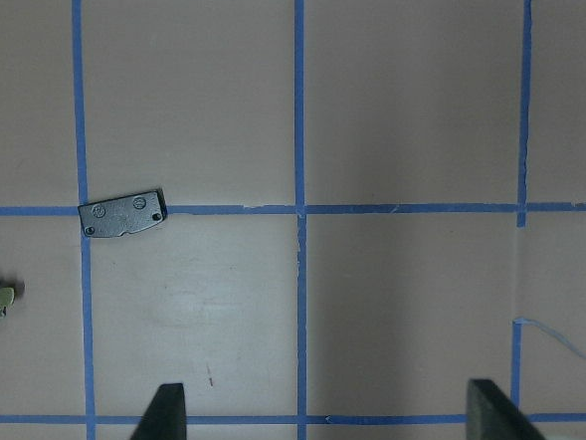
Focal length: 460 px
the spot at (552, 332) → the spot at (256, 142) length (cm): 39
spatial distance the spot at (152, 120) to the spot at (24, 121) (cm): 14
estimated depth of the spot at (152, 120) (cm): 50
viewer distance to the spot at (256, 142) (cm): 50
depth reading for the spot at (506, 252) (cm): 51
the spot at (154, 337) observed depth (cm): 52
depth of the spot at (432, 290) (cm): 51
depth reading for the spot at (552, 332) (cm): 52
